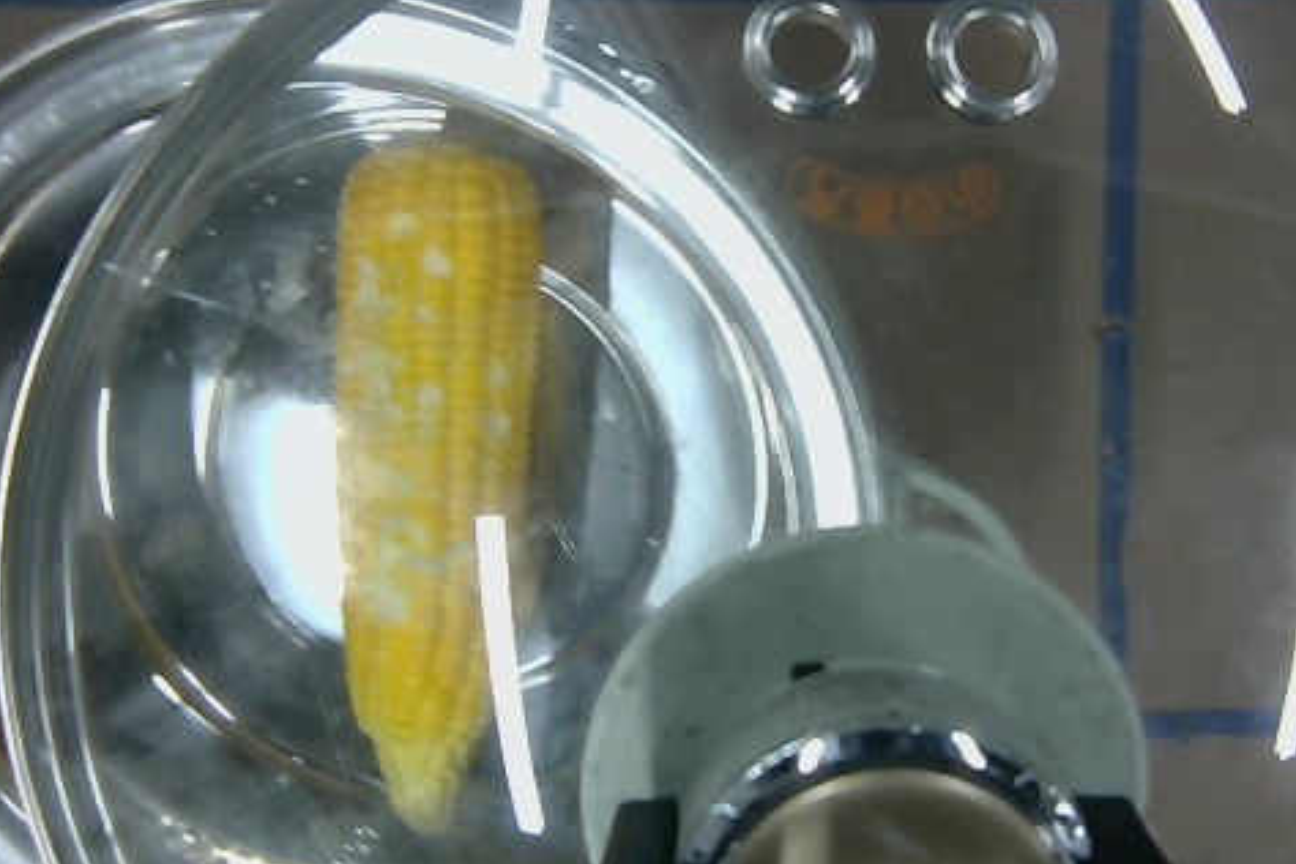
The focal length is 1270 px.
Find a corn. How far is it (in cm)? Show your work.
Position in the image: (441, 225)
Edge pixels: (438, 143), (438, 829)
Size in pixels = 829 − 143 = 686 px
True size ≈ 17.2 cm
Depth = focal length × true size / size in pixels = 1270 × 17.2 / 686 = 31.8 cm
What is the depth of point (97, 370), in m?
0.19
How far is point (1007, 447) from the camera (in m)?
0.41
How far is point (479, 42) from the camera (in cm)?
25.4
